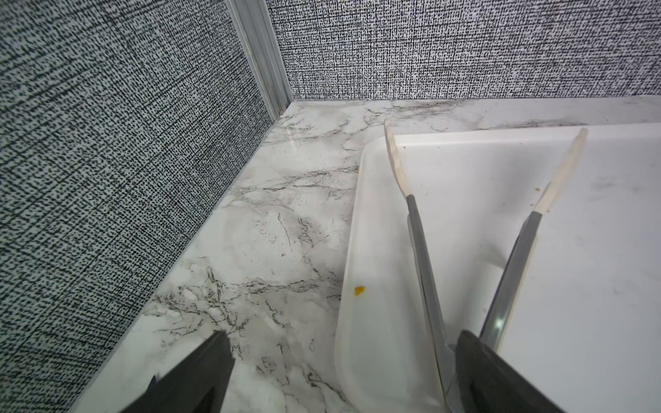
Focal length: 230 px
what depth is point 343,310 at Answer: 18.4 centimetres, roughly.
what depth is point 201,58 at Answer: 32.1 centimetres, roughly.
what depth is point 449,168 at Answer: 25.7 centimetres, roughly.
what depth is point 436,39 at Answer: 35.1 centimetres, roughly.
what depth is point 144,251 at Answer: 27.1 centimetres, roughly.
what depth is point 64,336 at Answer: 21.2 centimetres, roughly.
